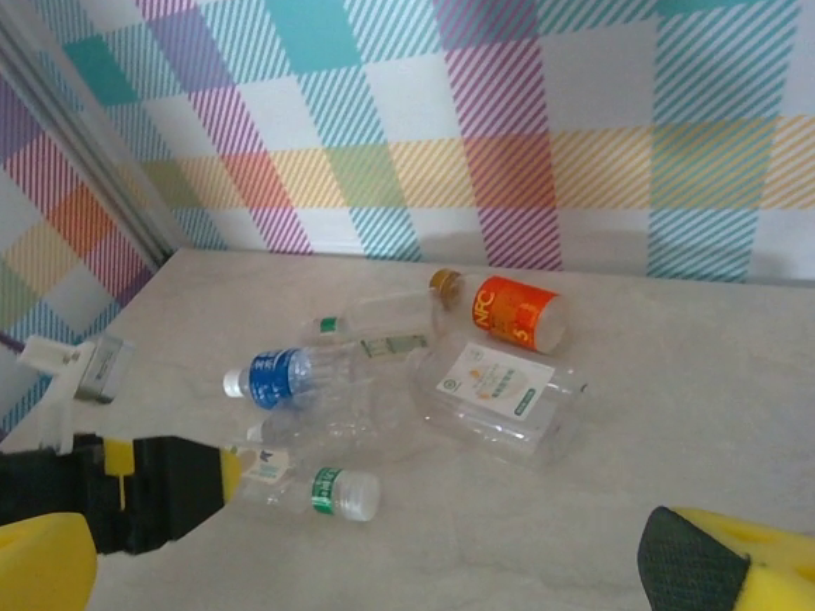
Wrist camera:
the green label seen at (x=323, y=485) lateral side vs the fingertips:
Left.
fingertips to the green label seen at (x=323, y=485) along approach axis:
30 cm.
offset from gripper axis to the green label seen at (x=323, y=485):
Left 3 cm / down 25 cm.
